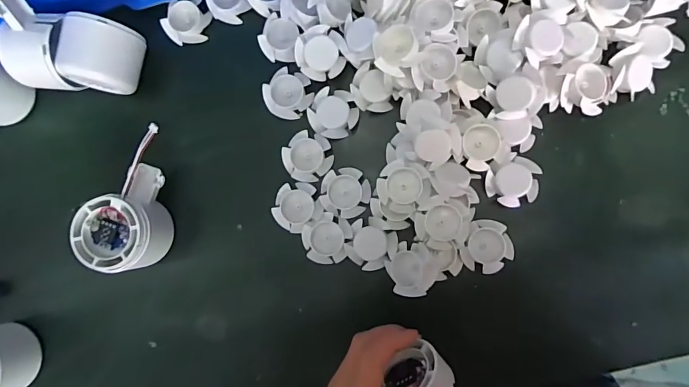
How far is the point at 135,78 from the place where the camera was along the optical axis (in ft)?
1.141

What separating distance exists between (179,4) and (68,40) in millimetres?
91

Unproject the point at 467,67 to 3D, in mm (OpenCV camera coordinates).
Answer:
(96, -99, 321)

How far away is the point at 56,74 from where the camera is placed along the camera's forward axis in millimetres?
319

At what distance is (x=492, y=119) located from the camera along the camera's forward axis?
321 millimetres

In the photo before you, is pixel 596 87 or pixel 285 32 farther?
pixel 285 32

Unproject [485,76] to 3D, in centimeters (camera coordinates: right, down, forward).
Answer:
(10.8, -9.0, 31.5)

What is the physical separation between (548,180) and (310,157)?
19.2cm

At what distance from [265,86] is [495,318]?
265 millimetres

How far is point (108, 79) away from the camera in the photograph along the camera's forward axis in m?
0.331

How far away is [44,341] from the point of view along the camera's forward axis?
1.147 feet

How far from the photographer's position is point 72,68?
32.0 centimetres

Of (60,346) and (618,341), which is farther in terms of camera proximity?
(60,346)

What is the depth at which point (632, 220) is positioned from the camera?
31.6 cm

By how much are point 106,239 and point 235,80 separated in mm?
184

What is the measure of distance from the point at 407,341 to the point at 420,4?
24.6 cm

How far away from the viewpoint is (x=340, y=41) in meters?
0.325

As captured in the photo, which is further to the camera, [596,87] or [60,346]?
[60,346]

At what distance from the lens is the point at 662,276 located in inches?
12.27

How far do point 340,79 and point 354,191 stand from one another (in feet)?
0.307

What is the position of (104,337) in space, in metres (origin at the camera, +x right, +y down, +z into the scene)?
(-0.209, 0.125, 0.355)
